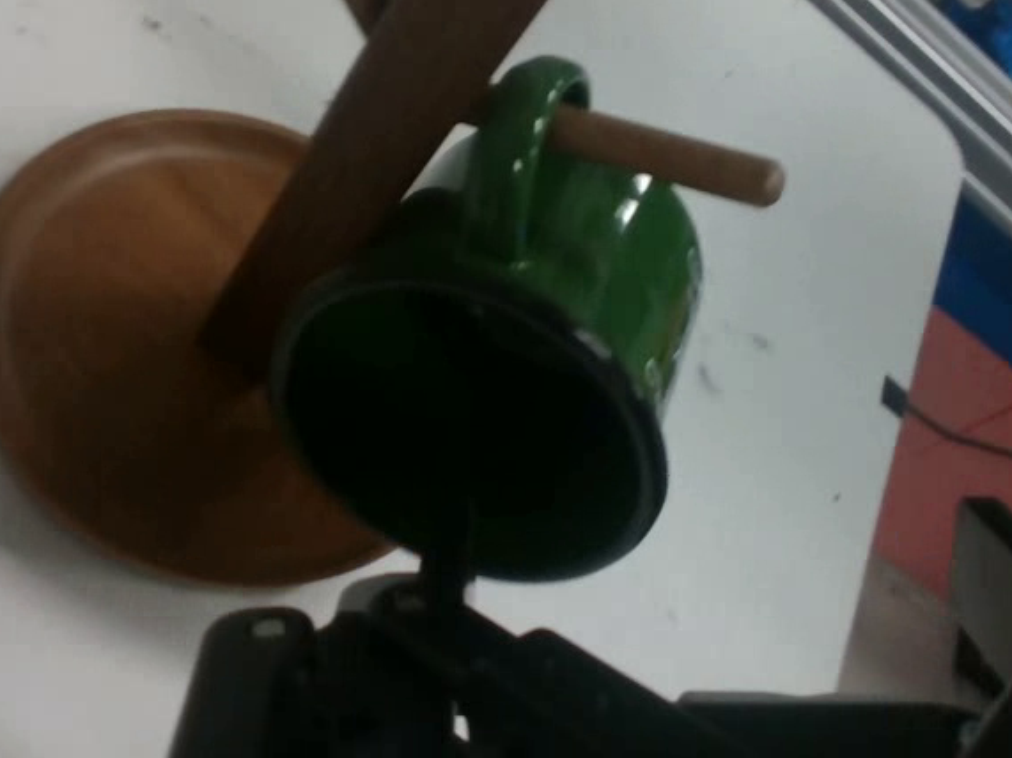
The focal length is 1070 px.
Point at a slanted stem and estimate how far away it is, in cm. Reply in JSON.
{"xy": [422, 84], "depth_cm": 21.2}
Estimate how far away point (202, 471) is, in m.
0.298
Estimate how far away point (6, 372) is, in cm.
28.4
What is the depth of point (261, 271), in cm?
27.5
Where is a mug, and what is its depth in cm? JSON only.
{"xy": [640, 278], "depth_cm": 23.4}
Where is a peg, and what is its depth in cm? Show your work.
Pixel: (688, 158)
Edge pixels: (554, 126), (783, 188)
Size in the image = sqrt((783 - 554)^2 + (188 - 126)^2) = 237 px
Physical size ≈ 4.6 cm
Distance from the camera = focal length * physical size / size in the image = 1070 * 4.6 / 237 = 20.8 cm
